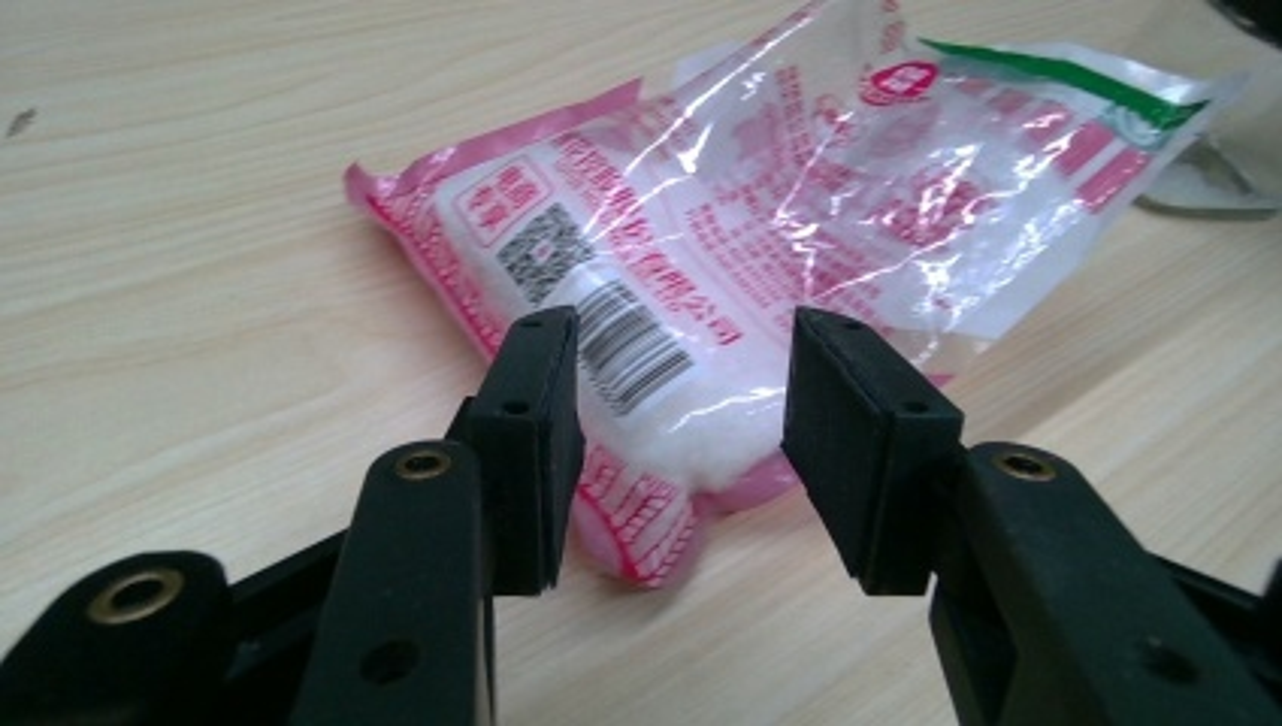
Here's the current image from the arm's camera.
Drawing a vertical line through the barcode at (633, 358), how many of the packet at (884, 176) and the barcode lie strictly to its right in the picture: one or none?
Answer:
One
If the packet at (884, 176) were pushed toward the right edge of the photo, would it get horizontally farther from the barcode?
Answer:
Yes
